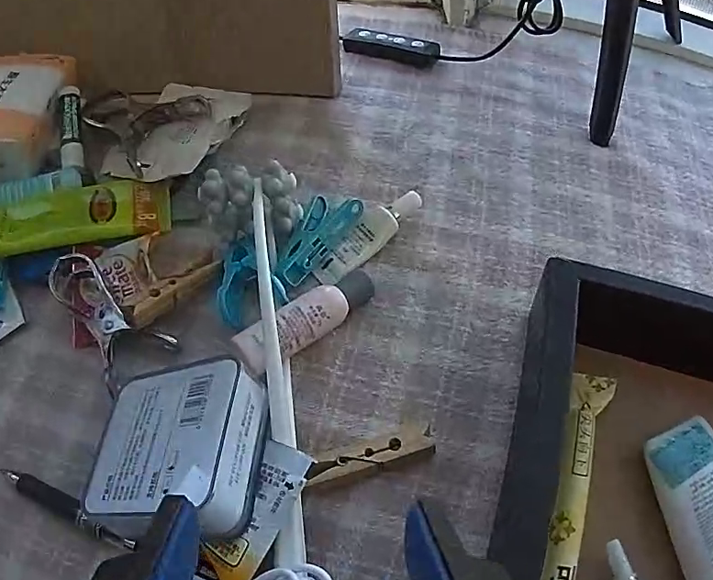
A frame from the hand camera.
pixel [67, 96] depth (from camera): 32.9 cm
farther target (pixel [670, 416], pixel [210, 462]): pixel [670, 416]
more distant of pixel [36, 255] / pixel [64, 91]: pixel [64, 91]
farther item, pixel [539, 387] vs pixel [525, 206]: pixel [525, 206]
